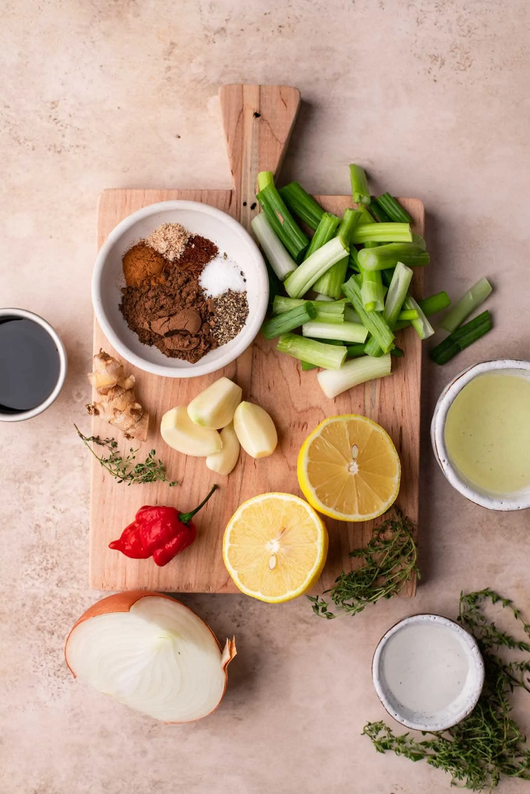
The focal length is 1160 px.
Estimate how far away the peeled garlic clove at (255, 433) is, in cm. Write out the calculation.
Edge pixels: (243, 401), (266, 457)
Physical span ≈ 3.6 cm
Apparent span = √((266 − 243)² + (457 − 401)²) = 61 px
Distance from the camera = focal length × physical span / apparent span = 1160 × 3.6 / 61 = 68.5 cm
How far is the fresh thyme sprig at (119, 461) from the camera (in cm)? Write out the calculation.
Edge pixels: (74, 426), (176, 484)
Physical span ≈ 7.1 cm
Apparent span = √((176 − 74)² + (484 − 426)²) = 117 px
Distance from the camera = focal length × physical span / apparent span = 1160 × 7.1 / 117 = 70.4 cm
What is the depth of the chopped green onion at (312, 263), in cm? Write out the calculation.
Edge pixels: (287, 293), (343, 243)
Physical span ≈ 4.5 cm
Apparent span = √((343 − 287)² + (293 − 243)²) = 75 px
Distance from the camera = focal length × physical span / apparent span = 1160 × 4.5 / 75 = 69.6 cm
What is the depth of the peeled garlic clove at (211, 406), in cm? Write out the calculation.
Edge pixels: (195, 423), (237, 385)
Physical span ≈ 3.4 cm
Apparent span = √((237 − 195)² + (423 − 385)²) = 57 px
Distance from the camera = focal length × physical span / apparent span = 1160 × 3.4 / 57 = 69.2 cm
